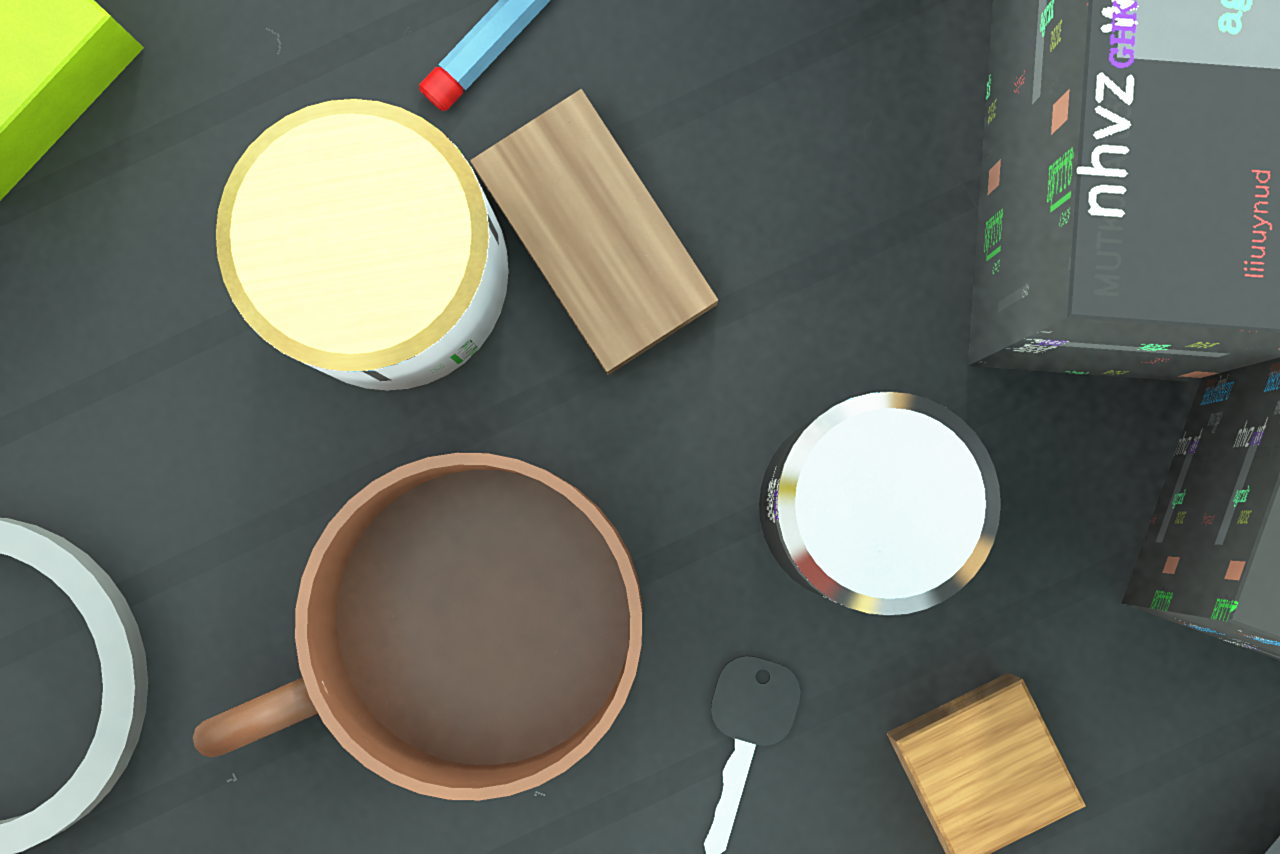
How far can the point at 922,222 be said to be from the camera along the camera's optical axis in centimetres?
91.8

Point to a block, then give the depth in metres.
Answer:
[594, 231], 0.897 metres

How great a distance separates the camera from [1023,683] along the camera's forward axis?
877 mm

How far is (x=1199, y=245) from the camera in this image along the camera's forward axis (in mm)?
700

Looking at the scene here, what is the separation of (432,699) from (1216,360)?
24.0 cm

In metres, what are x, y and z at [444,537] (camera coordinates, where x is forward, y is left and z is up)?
(0.912, 0.054, -0.030)

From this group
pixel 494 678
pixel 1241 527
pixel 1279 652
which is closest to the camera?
pixel 1241 527

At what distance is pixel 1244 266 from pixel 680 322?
22.9 centimetres

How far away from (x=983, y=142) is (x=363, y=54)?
174mm

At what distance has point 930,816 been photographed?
89.3 cm

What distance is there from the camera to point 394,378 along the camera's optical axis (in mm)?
851

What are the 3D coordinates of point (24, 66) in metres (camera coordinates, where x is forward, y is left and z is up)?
(0.860, 0.160, 0.094)

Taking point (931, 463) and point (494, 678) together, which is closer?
point (931, 463)

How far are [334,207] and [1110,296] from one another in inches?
7.86

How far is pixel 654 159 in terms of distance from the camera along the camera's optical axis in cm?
91.9

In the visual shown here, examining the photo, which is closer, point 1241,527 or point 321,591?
point 1241,527

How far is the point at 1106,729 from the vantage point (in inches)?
35.98

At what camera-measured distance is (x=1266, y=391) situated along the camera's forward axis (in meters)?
0.805
